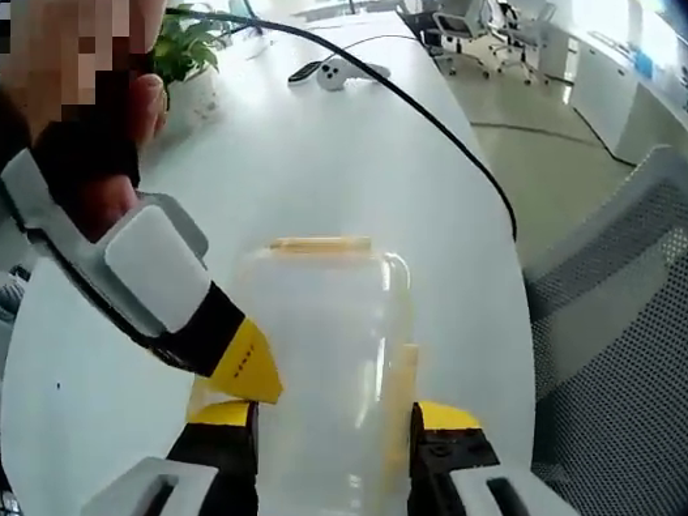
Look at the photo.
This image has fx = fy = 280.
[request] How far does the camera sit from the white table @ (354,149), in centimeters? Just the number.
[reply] 32.8
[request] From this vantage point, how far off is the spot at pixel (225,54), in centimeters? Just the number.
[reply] 108.1
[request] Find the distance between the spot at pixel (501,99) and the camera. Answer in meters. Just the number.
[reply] 1.862
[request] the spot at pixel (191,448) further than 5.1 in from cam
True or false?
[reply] False
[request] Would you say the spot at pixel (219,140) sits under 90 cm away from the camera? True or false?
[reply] True
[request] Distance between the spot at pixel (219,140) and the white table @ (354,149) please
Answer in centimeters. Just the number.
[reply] 26.5
